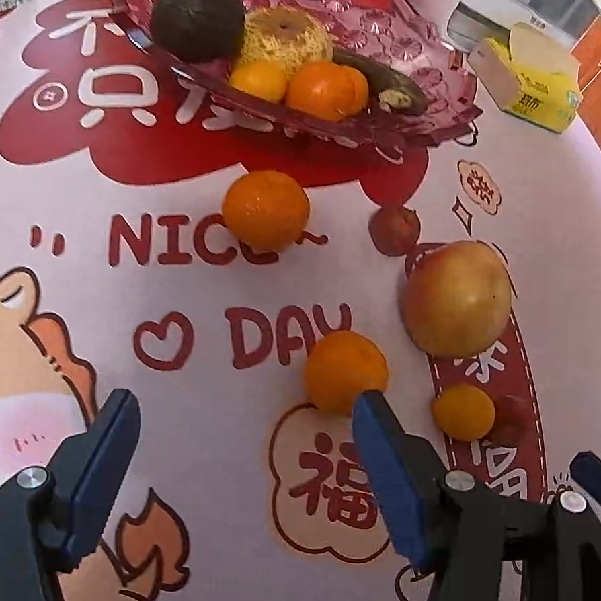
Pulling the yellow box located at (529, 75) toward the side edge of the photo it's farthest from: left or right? left
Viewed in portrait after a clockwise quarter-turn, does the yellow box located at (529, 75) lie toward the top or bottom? bottom
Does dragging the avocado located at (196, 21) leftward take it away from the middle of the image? yes
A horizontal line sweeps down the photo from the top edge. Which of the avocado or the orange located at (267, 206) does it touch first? the avocado
